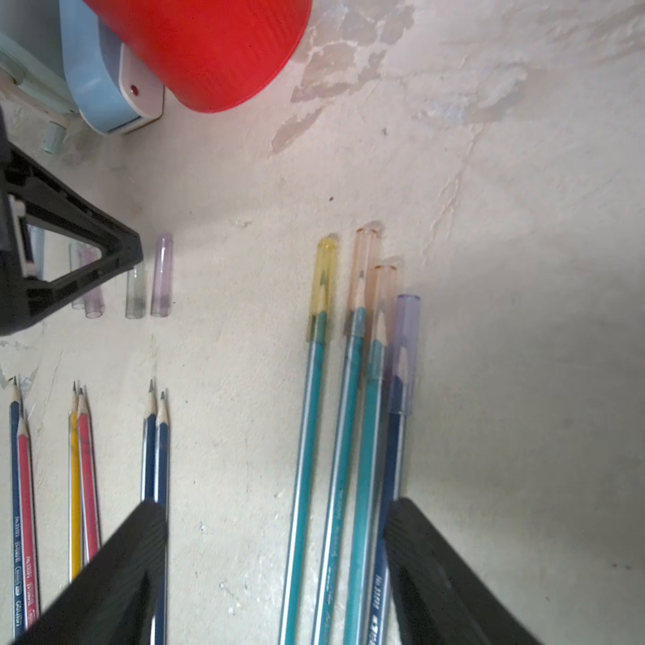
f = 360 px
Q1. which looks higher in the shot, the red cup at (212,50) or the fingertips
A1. the red cup at (212,50)

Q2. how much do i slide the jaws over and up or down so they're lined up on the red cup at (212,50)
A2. 3.5 cm left, 12.2 cm up

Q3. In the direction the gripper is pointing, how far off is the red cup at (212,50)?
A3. 17.1 cm

